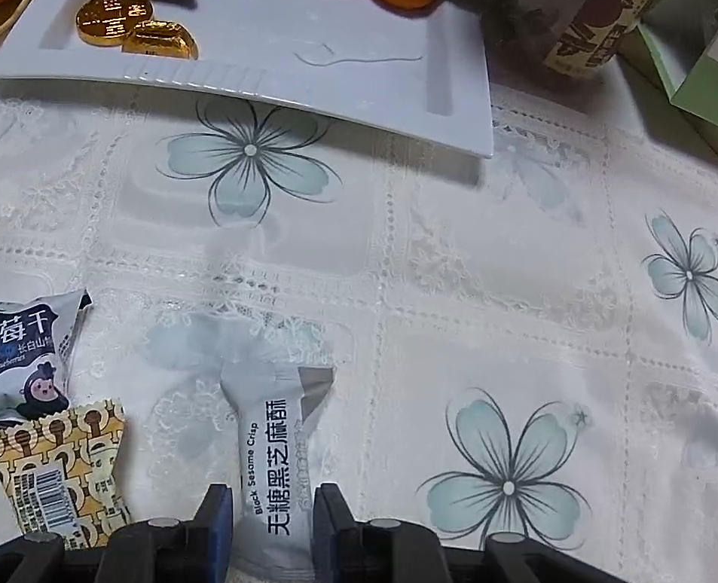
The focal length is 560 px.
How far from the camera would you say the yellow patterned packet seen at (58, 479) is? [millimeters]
roughly 156 millimeters

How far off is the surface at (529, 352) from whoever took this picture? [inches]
roughly 9.5 inches

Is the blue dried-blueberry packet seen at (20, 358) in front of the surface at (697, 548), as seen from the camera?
yes

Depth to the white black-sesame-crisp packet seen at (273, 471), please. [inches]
roughly 6.9 inches

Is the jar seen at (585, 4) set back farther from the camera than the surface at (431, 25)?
no

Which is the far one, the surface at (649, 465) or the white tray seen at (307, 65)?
the white tray seen at (307, 65)

